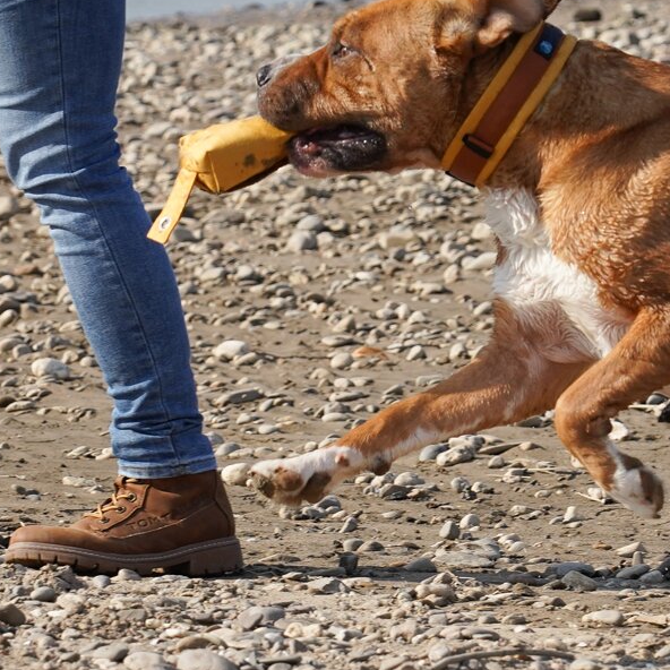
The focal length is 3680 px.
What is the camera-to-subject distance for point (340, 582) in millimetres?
9339

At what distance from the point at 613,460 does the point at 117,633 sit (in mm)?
1898

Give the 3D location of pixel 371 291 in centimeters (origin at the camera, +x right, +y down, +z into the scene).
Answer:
(16, -19, 1594)

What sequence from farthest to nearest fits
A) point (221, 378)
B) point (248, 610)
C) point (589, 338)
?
point (221, 378), point (589, 338), point (248, 610)

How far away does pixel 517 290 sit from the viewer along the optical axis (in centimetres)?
1026

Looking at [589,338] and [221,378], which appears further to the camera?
[221,378]

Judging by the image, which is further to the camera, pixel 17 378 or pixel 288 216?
pixel 288 216

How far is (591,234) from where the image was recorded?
9.71 meters

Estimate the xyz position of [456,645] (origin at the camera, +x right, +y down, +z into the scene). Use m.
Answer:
(0.27, 0.68, 8.11)

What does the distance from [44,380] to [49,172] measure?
5.41 meters

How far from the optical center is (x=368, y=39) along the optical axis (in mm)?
10262

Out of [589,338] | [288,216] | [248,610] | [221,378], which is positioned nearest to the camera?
[248,610]

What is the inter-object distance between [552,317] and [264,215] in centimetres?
828

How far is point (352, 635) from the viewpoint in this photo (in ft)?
27.5

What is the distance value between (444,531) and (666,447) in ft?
5.79

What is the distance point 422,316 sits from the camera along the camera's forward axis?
596 inches

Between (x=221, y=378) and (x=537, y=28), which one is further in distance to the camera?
(x=221, y=378)

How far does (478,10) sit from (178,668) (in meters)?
2.73

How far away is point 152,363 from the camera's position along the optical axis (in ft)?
29.1

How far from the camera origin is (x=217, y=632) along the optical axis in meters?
8.28

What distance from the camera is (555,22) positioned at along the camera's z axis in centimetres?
3044

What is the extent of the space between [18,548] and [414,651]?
1504mm

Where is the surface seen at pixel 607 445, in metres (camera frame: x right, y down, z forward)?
(0.72, 0.29, 9.76)
